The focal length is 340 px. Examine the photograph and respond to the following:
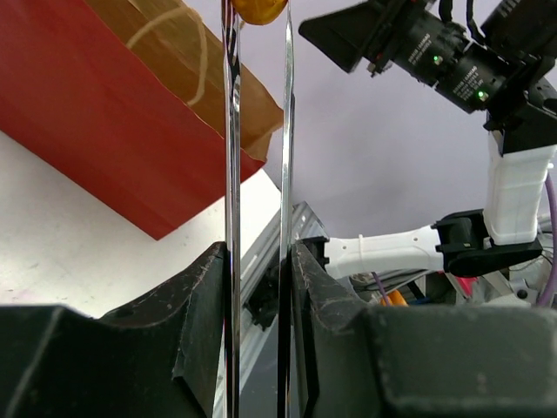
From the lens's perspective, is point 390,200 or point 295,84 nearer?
point 295,84

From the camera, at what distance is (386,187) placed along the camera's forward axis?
2.753 ft

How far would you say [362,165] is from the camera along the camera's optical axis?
83.2 cm

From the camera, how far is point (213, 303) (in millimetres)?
83

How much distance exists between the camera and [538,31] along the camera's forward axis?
29.9cm

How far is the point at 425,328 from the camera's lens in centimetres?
3.2

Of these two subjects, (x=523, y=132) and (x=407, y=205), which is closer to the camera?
(x=523, y=132)

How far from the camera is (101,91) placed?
34.7 cm

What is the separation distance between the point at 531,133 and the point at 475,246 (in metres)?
0.213

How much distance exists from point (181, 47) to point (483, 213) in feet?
1.604

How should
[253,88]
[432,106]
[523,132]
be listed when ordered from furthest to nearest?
[432,106], [253,88], [523,132]

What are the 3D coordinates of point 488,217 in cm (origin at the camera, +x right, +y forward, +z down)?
(31.5, 49.3, 0.7)

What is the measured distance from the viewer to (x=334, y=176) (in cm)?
87.4

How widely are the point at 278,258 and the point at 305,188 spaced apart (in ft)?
0.787

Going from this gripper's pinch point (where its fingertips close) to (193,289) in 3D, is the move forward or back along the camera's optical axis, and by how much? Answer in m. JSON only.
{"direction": "back", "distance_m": 0.058}

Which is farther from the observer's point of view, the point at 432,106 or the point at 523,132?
the point at 432,106

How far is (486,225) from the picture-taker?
511mm

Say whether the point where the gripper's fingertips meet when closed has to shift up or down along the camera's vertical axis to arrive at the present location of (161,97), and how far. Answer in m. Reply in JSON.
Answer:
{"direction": "up", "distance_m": 0.130}

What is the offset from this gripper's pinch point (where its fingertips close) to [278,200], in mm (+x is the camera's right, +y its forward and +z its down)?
(23, 713, -46)

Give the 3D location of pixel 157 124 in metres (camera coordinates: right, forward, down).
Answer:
(-0.123, 0.364, -0.094)

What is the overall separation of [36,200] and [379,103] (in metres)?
0.662

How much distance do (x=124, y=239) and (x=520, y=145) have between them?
1.750 ft

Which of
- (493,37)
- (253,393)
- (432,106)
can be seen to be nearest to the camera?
(493,37)

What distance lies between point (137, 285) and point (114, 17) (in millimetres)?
356

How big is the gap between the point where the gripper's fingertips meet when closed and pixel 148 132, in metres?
0.284

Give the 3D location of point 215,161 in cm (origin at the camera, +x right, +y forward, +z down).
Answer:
(-6.5, 39.0, -5.8)

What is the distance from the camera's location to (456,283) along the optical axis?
1504 millimetres
